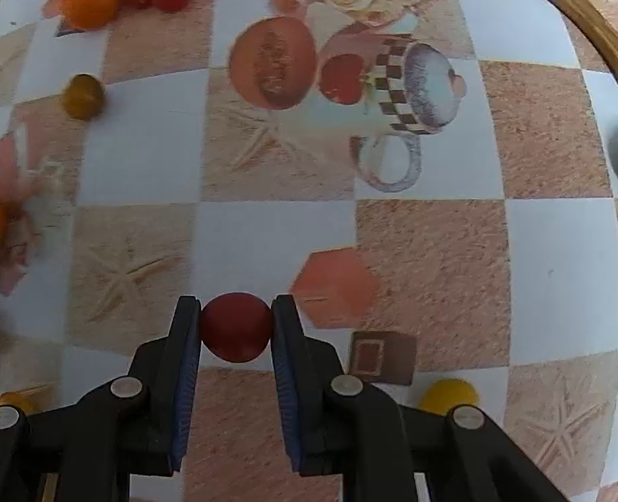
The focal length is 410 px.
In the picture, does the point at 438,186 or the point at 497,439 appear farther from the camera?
the point at 438,186

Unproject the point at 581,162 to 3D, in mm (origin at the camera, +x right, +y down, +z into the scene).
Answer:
(127, -35, 153)

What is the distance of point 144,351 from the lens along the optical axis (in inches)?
3.53

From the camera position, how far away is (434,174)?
0.518 ft

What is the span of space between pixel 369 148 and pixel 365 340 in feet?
0.25

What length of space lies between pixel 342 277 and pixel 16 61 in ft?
0.77

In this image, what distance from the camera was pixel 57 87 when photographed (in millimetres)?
181

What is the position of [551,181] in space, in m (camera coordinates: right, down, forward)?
(0.107, -0.026, 0.154)

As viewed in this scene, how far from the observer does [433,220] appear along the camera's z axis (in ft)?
0.51

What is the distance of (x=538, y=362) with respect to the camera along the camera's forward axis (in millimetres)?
143

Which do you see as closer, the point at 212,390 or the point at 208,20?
the point at 212,390

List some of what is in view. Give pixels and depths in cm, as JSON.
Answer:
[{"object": "red fruit", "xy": [235, 325], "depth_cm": 10.8}, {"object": "table", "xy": [429, 219], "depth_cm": 15.6}]

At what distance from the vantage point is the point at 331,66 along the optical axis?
0.17m

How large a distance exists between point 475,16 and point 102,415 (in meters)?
0.22

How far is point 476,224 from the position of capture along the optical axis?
154 mm

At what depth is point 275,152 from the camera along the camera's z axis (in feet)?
0.54

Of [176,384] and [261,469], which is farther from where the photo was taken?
[261,469]

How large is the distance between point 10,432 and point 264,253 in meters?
0.12
